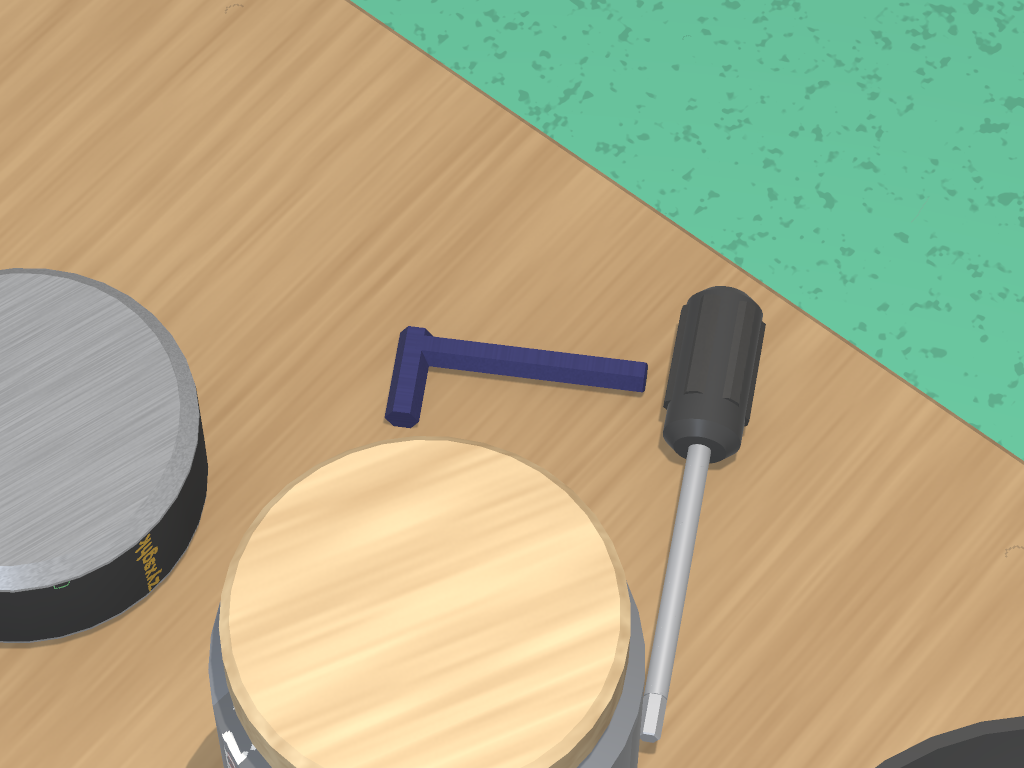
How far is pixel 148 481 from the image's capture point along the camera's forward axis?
0.754 meters

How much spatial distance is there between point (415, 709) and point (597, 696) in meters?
0.033

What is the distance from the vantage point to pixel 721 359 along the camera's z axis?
2.589 ft

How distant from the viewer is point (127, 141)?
33.20 inches

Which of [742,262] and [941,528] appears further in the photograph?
[742,262]

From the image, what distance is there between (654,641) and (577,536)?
13.6 cm

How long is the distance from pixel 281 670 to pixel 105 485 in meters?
0.150

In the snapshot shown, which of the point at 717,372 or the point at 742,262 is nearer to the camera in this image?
the point at 717,372

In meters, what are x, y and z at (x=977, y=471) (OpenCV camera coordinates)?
(0.111, 0.021, 0.796)

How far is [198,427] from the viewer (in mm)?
767

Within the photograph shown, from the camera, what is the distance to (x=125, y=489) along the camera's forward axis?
0.753m

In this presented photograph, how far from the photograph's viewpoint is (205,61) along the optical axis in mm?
856

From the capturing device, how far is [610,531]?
0.788 m

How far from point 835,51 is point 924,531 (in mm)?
936

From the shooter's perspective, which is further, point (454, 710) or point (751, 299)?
point (751, 299)

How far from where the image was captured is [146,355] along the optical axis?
2.530ft

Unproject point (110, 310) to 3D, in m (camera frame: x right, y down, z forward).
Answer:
(-0.093, -0.017, 0.777)
